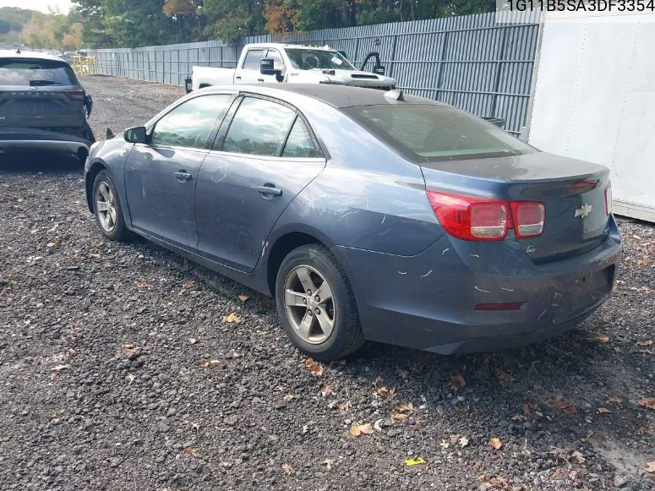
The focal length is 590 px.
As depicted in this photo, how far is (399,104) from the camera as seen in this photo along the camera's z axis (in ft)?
13.7

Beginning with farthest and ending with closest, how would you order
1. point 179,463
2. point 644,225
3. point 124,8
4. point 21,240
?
point 124,8
point 644,225
point 21,240
point 179,463

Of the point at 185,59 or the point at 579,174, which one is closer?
the point at 579,174

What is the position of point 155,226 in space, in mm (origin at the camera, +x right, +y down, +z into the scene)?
(-1460, -166, 5040)

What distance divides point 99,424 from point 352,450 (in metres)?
1.34

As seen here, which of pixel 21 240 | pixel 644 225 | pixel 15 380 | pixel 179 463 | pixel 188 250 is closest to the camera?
pixel 179 463

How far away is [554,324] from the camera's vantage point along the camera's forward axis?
3.19m

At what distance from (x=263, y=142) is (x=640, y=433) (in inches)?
114

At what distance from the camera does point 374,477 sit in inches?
109

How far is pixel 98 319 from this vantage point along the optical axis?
4330 mm

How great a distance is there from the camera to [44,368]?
11.9 feet

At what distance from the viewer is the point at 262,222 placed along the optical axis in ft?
12.8

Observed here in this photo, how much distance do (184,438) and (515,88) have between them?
10433 millimetres

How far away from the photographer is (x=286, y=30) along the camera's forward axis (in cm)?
2708

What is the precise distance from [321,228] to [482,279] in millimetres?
993

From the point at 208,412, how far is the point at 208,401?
11cm

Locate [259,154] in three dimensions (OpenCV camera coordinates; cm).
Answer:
(-47, -63, 408)

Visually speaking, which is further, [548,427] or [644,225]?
[644,225]

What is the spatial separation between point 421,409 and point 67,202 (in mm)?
5856

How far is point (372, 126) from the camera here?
3.65m

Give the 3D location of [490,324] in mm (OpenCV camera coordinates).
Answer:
(844, 411, 3033)

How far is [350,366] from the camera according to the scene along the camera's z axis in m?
3.71

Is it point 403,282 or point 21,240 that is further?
point 21,240
